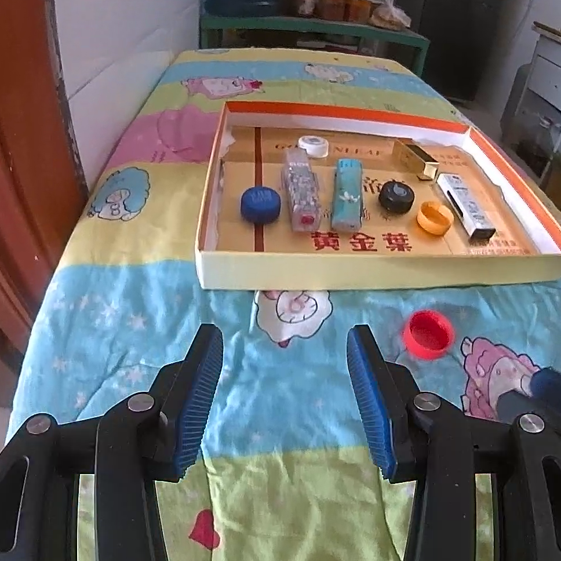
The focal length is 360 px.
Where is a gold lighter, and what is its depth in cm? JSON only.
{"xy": [408, 153], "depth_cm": 33.8}
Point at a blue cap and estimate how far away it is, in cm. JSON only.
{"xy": [259, 203], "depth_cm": 25.8}
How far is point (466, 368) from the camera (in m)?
0.187
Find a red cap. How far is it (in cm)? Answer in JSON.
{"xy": [427, 331], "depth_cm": 20.4}
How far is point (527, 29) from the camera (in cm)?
161.3
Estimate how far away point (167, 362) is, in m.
0.176
